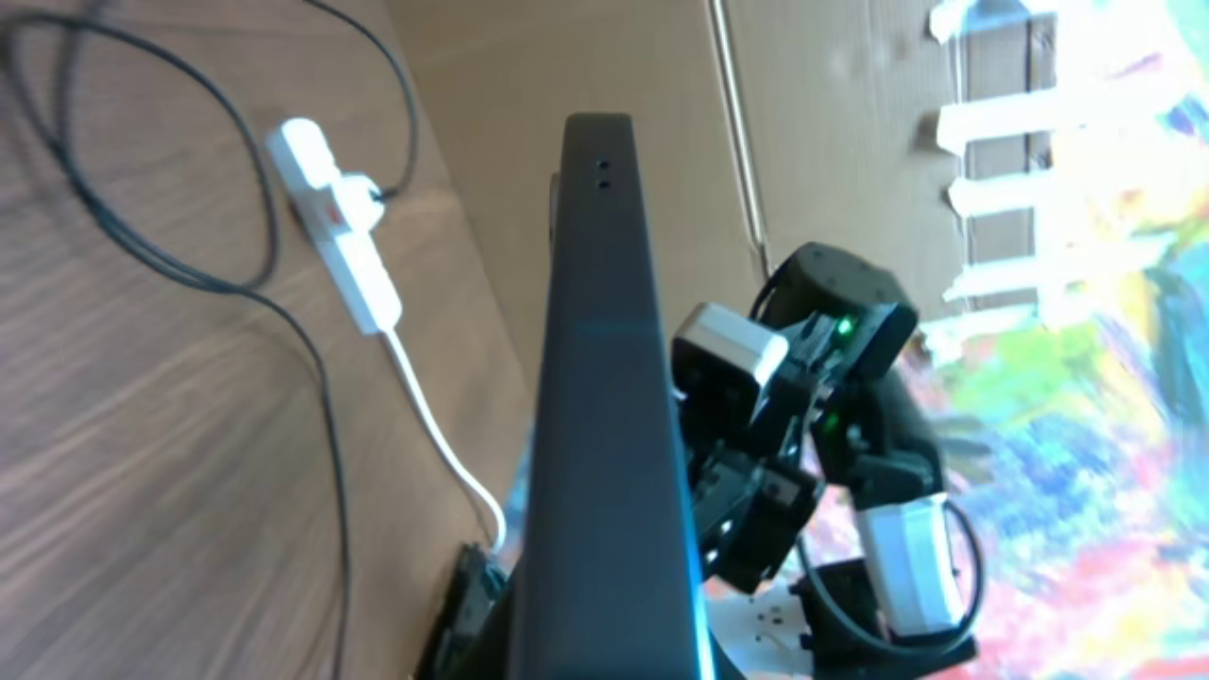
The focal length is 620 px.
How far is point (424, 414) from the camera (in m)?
0.697
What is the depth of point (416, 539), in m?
0.633
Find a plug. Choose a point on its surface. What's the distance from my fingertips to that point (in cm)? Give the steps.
Where the fingertips would meet: pixel (600, 558), depth ≈ 9.5 cm
Plug: pixel (333, 197), depth ≈ 53.8 cm
Forward = object depth - fingertip depth = 53.8 - 9.5 = 44.3 cm
Right of the fingertips ≈ -23.9 cm
Down from the fingertips ≈ -16.0 cm
Distance = sqrt(forward^2 + right^2 + down^2) = sqrt(44.3^2 + (-23.9)^2 + (-16.0)^2) = 52.8 cm
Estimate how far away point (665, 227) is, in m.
0.966
